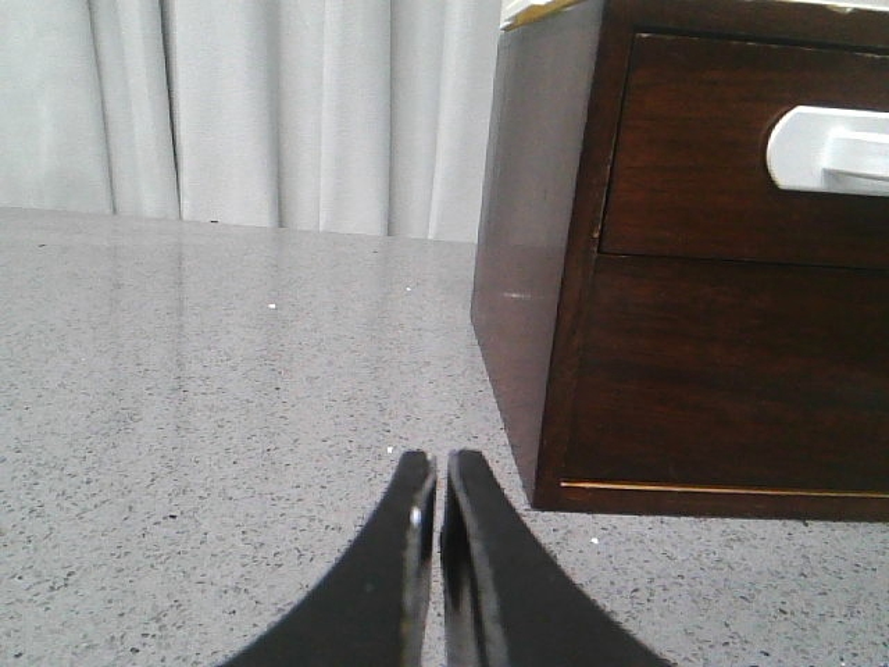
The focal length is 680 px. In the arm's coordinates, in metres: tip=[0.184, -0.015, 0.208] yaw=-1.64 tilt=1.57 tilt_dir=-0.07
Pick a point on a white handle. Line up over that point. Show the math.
White handle: pixel (835, 149)
Where the gripper would land: below the image
Error right in the image ≈ 0.141 m
Error up in the image ≈ 0.154 m
Image right, in the arm's axes = (cos(yaw), sin(yaw)) = (cos(-1.64), sin(-1.64)) = (-0.069, -0.998)
Image up, in the arm's axes = (-sin(yaw), cos(yaw)) = (0.998, -0.069)
Move = error right · image right + error up · image up = 0.141 · (-0.069, -0.998) + 0.154 · (0.998, -0.069) = (0.144, -0.151) m
Goal = tip + move = (0.184, -0.015) + (0.144, -0.151) = (0.328, -0.166) m
Distance to move = √(0.144² + (-0.151)²) = 0.209 m
Lined up to begin with (within 0.02 m)? 0.209 ≥ 0.02, so no
